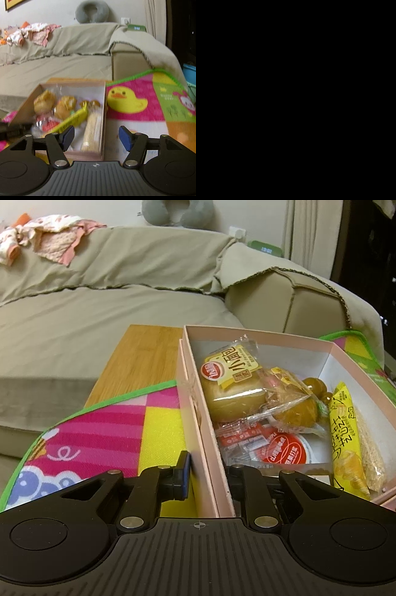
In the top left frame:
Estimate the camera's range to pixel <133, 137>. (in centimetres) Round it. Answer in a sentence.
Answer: Pixel <133, 137> sits 9 cm from the camera.
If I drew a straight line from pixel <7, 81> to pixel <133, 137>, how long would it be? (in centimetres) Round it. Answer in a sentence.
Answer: A straight line from pixel <7, 81> to pixel <133, 137> would be 96 cm long.
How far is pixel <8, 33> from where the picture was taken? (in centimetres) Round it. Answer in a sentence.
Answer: Along the camera's viewing axis, pixel <8, 33> is 102 cm out.
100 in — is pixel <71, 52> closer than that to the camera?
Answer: Yes.
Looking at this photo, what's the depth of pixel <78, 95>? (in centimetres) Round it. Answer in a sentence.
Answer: Along the camera's viewing axis, pixel <78, 95> is 32 cm out.
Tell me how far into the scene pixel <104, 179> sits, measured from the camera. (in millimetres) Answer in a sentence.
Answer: Pixel <104, 179> is at a depth of 44 mm.
